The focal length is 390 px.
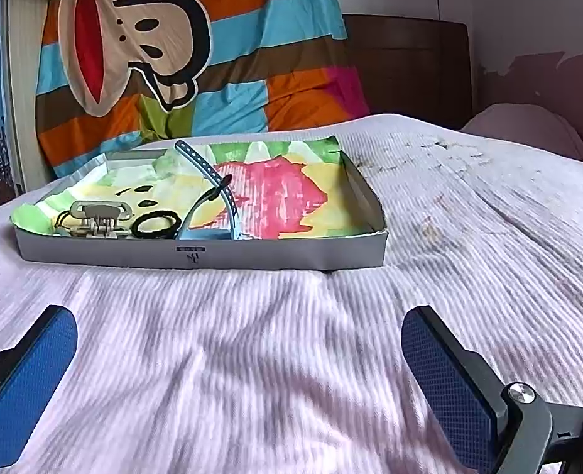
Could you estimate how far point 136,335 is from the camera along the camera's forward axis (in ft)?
0.813

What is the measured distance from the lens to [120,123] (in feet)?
4.158

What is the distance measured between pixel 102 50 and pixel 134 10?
25.3 cm

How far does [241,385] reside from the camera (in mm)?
213

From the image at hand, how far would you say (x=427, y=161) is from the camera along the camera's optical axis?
19.02 inches

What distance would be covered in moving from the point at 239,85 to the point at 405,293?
1321mm

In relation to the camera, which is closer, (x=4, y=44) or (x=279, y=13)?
(x=4, y=44)

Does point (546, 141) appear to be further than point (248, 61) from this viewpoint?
No

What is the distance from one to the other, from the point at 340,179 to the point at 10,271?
38.6 cm

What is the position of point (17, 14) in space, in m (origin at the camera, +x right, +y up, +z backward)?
(-1.017, 0.835, -1.002)

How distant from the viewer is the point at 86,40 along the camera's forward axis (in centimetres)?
124.1

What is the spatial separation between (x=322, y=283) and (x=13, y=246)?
0.302 meters

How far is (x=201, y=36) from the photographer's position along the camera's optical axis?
56.54 inches

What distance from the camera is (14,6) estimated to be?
3.200 ft

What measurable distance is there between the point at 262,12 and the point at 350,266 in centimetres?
144.9

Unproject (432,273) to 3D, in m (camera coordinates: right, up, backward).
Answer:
(0.108, -0.029, -0.281)

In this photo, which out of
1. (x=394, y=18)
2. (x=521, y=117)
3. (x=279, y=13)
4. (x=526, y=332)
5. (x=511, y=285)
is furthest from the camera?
(x=394, y=18)

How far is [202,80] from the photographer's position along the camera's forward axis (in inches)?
55.86

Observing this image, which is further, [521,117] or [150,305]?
[521,117]

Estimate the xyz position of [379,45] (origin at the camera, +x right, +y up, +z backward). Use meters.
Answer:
(0.425, 0.851, -1.575)

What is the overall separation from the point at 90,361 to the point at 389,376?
188 millimetres

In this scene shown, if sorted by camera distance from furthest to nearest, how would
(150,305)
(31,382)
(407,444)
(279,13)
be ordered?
(279,13) → (150,305) → (407,444) → (31,382)

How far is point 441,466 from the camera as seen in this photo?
0.516 feet
